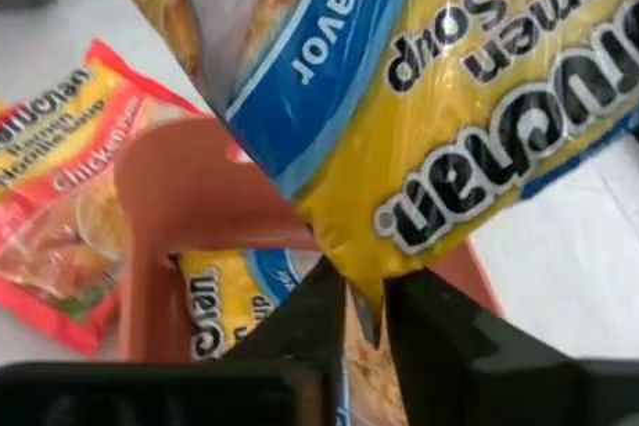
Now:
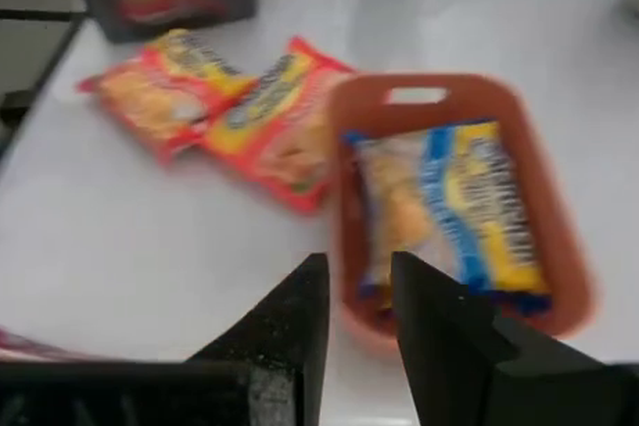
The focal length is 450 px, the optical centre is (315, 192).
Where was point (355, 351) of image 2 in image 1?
out of view
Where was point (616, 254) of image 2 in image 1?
hidden
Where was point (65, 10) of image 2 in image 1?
out of view
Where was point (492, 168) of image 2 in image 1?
hidden
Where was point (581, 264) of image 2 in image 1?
out of view
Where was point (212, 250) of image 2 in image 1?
out of view
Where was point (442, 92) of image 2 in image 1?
hidden
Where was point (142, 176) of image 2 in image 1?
out of view
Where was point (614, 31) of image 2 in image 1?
hidden
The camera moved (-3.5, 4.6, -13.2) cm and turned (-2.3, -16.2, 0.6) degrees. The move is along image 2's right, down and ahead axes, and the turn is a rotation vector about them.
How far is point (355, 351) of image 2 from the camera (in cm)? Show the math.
Same point in image 1: out of view, so can't triangulate
Depth: about 29.5 cm
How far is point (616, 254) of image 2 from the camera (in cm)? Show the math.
Same point in image 1: hidden, so can't triangulate
Depth: about 33.7 cm
